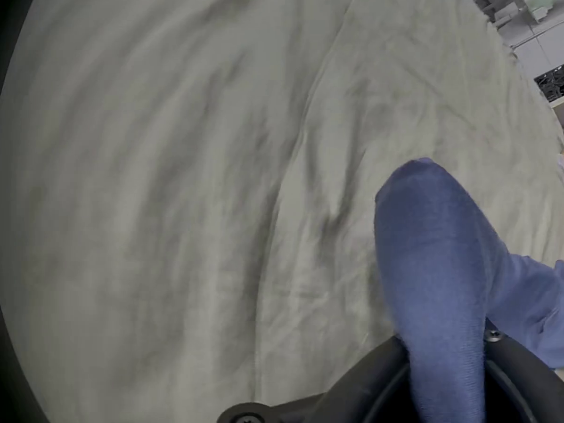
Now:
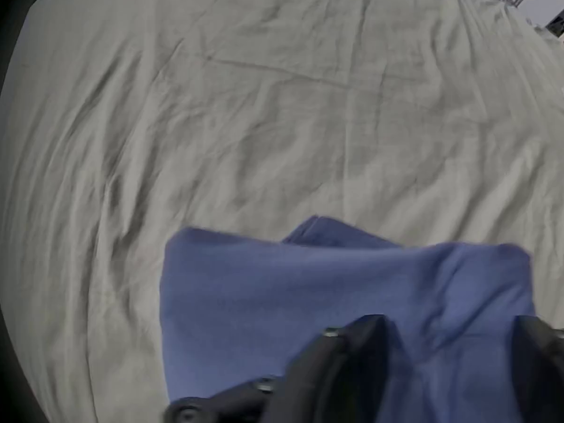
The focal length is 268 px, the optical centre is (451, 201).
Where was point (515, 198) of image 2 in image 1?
[546, 240]
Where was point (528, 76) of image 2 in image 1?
[541, 141]
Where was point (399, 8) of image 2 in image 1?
[478, 58]
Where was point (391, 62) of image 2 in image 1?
[487, 113]
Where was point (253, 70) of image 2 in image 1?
[418, 82]
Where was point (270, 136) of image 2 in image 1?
[445, 157]
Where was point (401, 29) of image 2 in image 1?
[483, 81]
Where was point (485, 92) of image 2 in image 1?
[526, 153]
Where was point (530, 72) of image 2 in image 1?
[542, 138]
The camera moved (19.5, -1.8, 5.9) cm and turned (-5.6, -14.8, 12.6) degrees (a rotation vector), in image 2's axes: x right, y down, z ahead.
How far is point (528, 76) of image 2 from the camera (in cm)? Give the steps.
Match in image 1: (541, 141)
Lens distortion: too large to triangulate
Depth by eye: about 54.0 cm
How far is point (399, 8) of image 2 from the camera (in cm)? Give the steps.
Match in image 1: (478, 58)
Lens distortion: too large to triangulate
Depth by eye: about 38.3 cm
